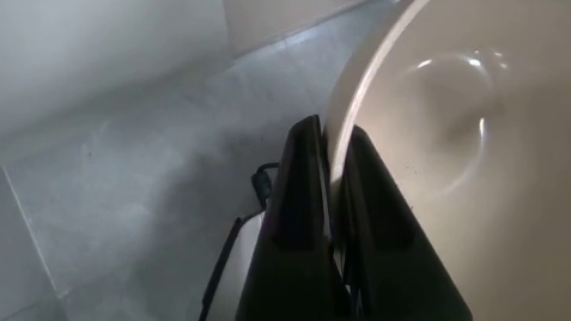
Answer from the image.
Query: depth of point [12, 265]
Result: Roughly 60.3 cm.
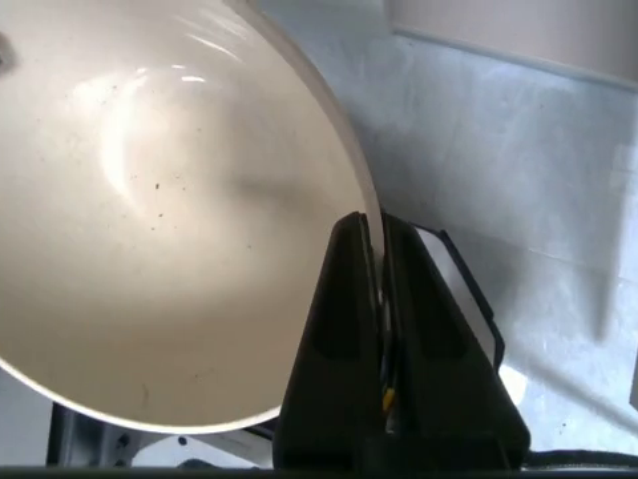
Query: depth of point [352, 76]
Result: Roughly 71.3 cm.
